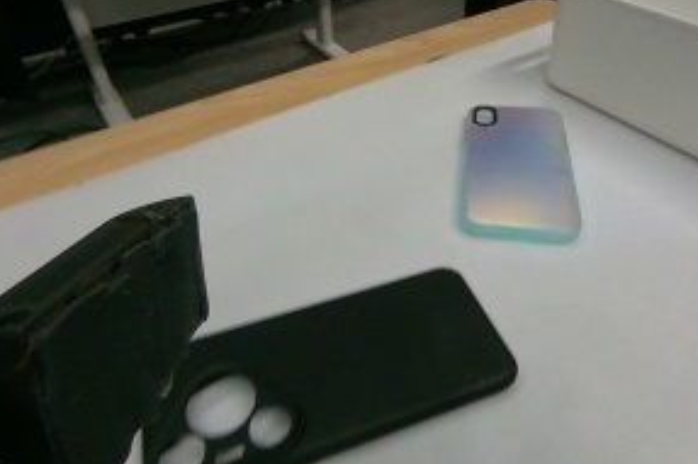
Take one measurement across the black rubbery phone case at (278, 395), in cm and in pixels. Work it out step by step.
Actual size ≈ 15.9 cm
Opposite edges: (144, 436), (493, 331)
Apparent size = √((493 - 144)² + (436 - 331)²) = 364 px
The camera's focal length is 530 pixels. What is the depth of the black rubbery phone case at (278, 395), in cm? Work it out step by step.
Depth = focal length · actual size / apparent size = 530 · 15.9 / 364 = 23.2 cm
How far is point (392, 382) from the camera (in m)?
0.237
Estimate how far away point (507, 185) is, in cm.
35.3
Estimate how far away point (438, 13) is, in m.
2.303
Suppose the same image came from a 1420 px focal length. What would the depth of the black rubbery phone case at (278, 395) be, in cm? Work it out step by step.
Depth = focal length · actual size / apparent size = 1420 · 15.9 / 364 = 62.0 cm
